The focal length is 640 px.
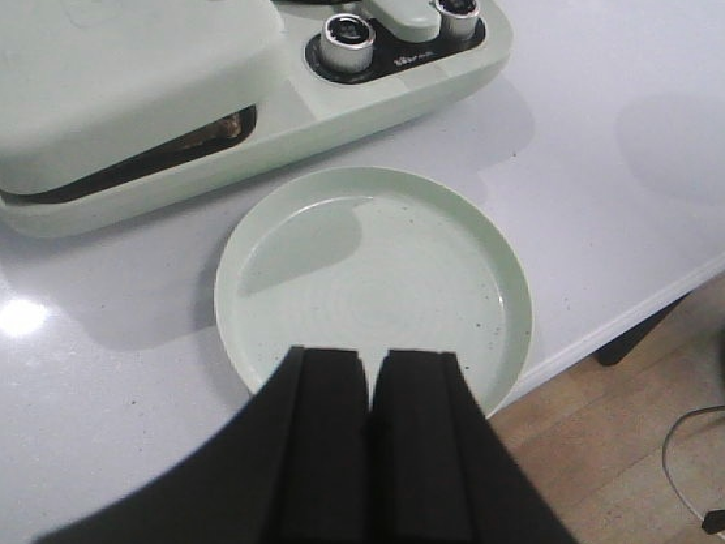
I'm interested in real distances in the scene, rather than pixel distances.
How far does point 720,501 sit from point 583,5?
1.02 m

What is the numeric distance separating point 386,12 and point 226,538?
0.36m

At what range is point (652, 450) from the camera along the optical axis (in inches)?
48.18

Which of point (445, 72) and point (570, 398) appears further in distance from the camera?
point (570, 398)

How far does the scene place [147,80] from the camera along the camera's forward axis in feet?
1.01

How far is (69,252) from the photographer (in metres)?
0.38

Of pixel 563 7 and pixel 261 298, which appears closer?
pixel 261 298

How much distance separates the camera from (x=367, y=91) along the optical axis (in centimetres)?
39.7

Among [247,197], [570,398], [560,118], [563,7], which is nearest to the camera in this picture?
[247,197]

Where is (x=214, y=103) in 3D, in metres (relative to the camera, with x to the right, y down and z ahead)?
(-0.076, -0.086, 0.327)

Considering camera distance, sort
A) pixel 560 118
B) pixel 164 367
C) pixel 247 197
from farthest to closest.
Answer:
pixel 560 118
pixel 247 197
pixel 164 367

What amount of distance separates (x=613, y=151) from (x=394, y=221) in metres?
0.19

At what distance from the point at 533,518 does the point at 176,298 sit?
12.81 inches

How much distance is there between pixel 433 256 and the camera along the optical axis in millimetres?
409

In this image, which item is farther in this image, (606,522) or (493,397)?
(606,522)

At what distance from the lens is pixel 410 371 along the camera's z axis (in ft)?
0.35

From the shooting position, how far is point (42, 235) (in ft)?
1.12

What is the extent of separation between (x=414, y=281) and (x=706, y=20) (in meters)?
0.42

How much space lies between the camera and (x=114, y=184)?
0.34 meters

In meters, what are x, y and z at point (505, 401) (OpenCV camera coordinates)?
(0.078, 0.070, 0.352)

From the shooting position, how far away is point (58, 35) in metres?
0.32

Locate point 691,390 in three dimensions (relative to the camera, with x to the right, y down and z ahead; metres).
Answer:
(0.666, 0.239, 1.300)

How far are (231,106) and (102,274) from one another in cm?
12.7
